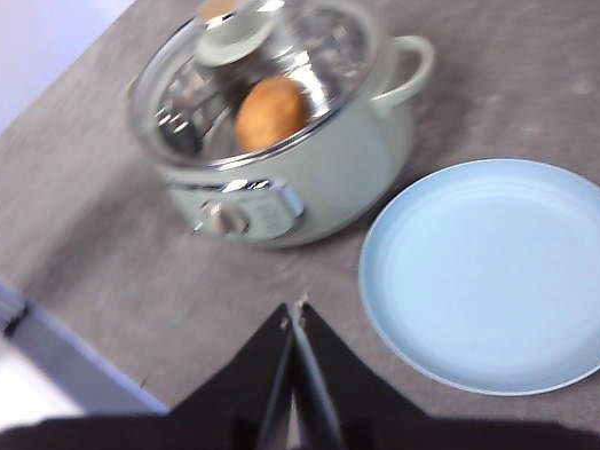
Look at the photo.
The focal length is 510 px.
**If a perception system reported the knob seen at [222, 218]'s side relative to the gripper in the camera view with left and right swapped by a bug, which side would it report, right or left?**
right

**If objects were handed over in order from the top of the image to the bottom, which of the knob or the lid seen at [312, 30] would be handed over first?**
the lid

